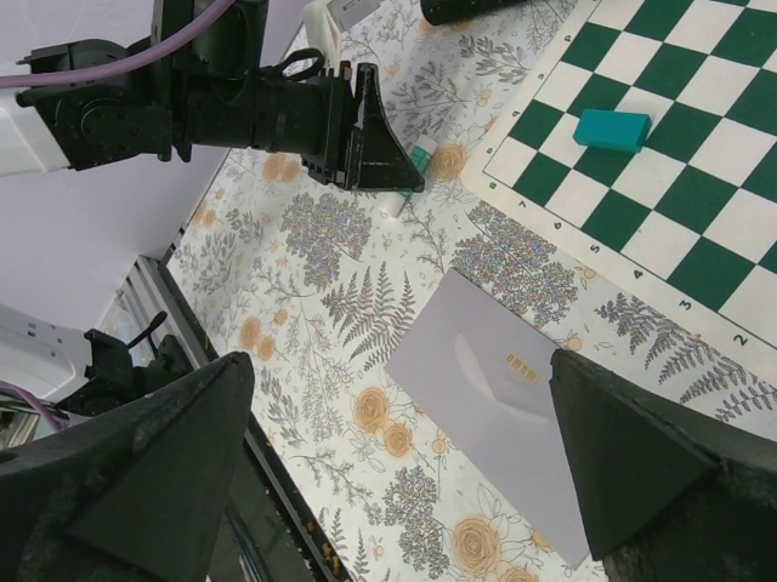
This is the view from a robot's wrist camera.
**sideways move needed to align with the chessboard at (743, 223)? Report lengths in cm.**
21.3 cm to the right.

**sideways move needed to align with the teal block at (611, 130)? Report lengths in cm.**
15.2 cm to the right.

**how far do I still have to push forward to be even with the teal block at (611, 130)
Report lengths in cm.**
25.7 cm.

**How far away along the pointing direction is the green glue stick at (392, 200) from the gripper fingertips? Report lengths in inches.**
12.6 in.

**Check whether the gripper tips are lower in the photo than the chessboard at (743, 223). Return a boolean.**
True.

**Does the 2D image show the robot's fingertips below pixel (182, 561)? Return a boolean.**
False.

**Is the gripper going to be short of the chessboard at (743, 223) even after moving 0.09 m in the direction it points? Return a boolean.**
True

